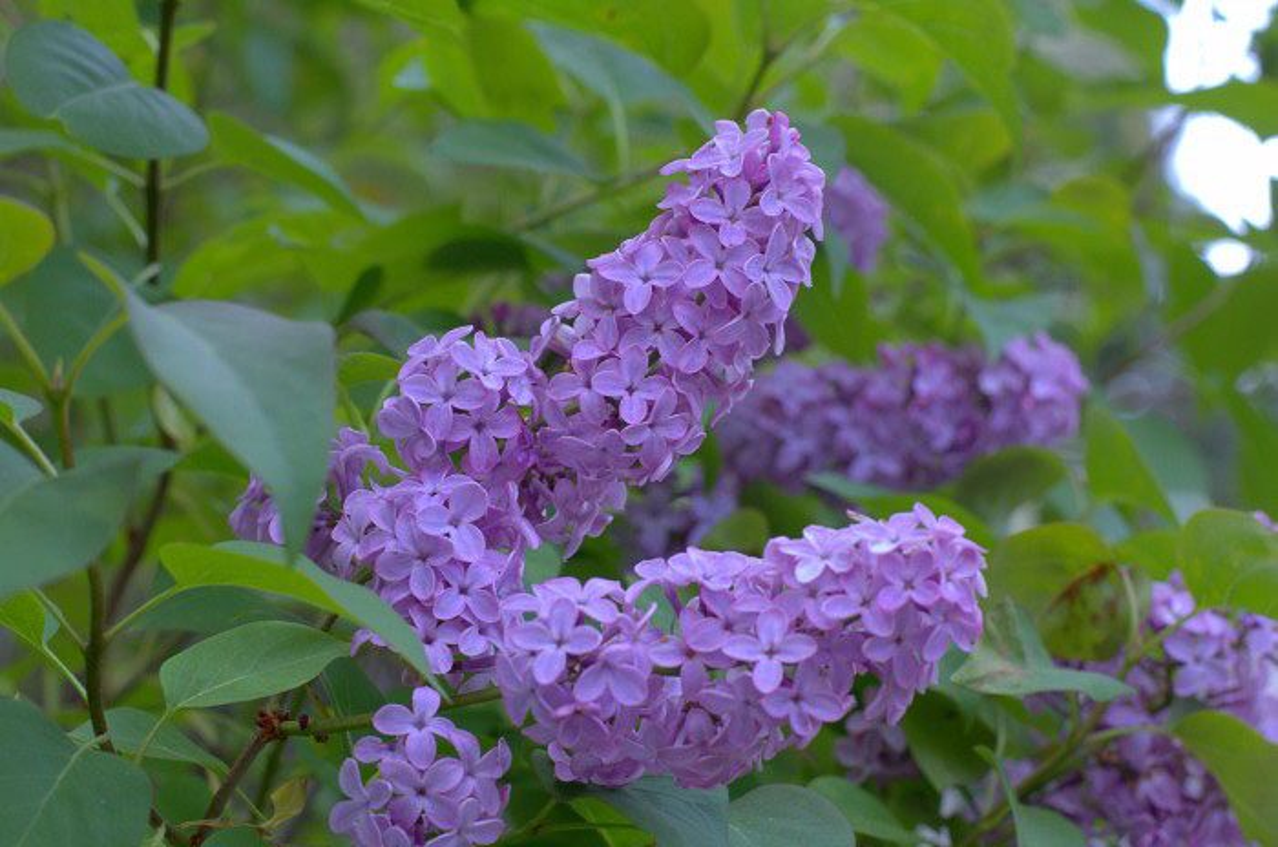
the purple lilac flower cluster at (572, 406) depth:
27.1in
the large green leaf at (293, 586) depth (from camera):
24.5in
depth to the spot at (512, 522):
26.9in
further back: the spot at (840, 689) or the spot at (1162, 594):
the spot at (1162, 594)
the purple lilac flower cluster at (572, 406) distance from the large green leaf at (293, 586):
4.2in
